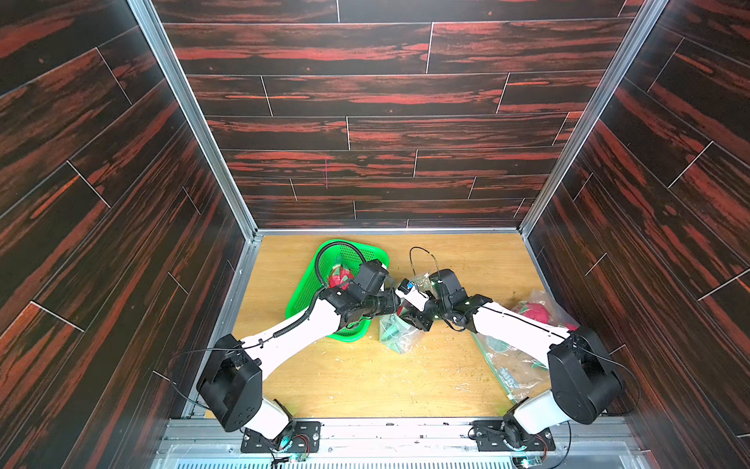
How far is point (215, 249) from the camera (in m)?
1.000
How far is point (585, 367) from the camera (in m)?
0.486
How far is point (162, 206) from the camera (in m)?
0.756
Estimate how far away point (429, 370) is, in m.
0.868
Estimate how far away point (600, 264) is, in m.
0.840
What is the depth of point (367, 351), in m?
0.905
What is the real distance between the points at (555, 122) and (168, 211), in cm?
116.7
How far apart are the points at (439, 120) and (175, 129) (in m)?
0.770
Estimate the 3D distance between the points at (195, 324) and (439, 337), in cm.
77.3
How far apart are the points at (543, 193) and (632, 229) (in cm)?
38.8
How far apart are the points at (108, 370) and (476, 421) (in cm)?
87.9
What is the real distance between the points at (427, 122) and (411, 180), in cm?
21.9
